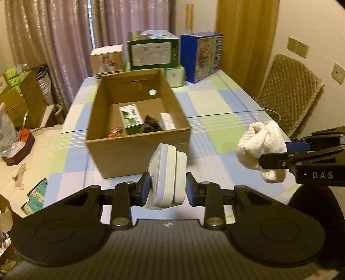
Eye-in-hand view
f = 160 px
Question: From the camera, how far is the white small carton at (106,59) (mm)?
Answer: 568

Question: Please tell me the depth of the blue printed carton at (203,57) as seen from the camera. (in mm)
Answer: 678

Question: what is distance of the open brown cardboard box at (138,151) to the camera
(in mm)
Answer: 321

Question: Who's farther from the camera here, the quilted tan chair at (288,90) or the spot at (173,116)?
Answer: quilted tan chair at (288,90)

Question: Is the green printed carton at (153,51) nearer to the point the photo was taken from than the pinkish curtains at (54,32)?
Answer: yes

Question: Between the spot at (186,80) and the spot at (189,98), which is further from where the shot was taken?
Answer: spot at (186,80)

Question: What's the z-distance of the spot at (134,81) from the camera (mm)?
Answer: 548

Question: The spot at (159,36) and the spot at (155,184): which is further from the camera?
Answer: spot at (159,36)

